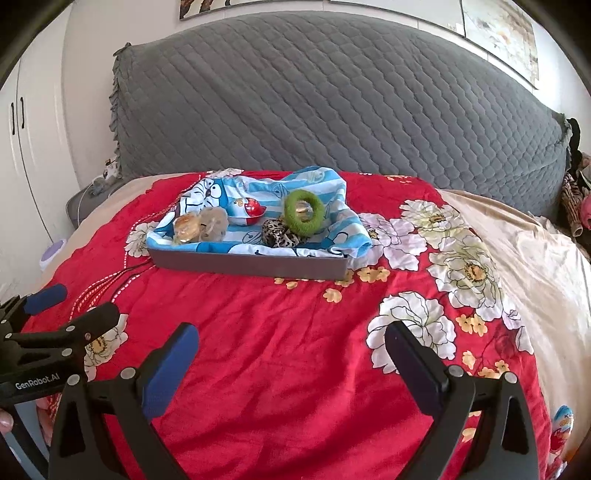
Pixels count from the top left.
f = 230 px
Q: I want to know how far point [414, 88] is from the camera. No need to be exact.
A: about 0.41 m
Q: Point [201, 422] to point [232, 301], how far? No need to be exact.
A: about 0.13 m
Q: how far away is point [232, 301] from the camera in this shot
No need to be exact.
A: about 0.24 m
